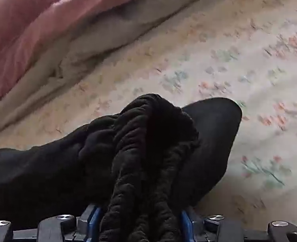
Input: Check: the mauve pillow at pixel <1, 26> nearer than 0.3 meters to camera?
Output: no
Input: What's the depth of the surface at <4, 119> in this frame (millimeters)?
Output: 791 millimeters
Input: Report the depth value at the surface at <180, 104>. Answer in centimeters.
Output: 34.7 centimeters
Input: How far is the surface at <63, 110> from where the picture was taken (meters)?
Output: 0.579 meters
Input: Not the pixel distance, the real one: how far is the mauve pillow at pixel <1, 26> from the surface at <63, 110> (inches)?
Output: 13.5 inches
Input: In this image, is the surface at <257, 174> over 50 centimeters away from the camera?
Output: no
